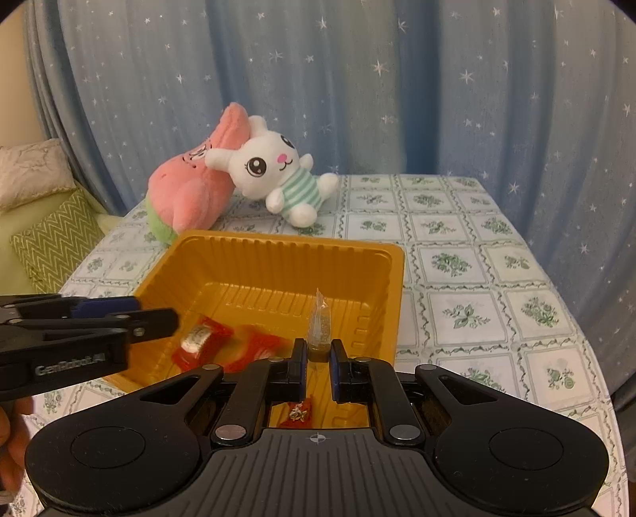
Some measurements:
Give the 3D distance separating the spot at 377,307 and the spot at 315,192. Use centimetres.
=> 22.5 cm
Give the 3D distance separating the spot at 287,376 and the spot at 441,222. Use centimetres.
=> 40.7 cm
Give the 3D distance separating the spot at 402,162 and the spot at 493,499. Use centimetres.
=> 60.5 cm
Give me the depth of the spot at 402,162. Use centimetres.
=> 55.7 cm
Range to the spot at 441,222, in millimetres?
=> 427 mm
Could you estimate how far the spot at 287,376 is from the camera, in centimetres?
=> 9.2 cm
